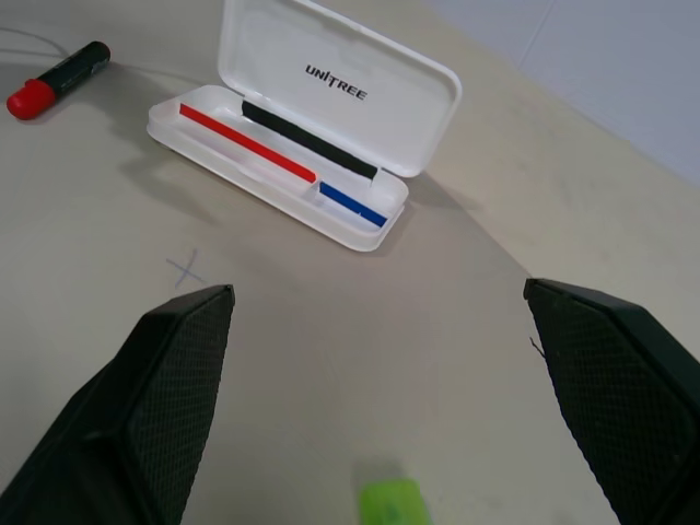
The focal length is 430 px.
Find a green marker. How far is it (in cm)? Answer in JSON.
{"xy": [387, 502], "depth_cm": 19.1}
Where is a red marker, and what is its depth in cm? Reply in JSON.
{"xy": [45, 90], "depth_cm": 31.9}
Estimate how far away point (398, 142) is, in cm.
33.6
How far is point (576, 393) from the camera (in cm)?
8.1
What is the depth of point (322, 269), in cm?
29.0
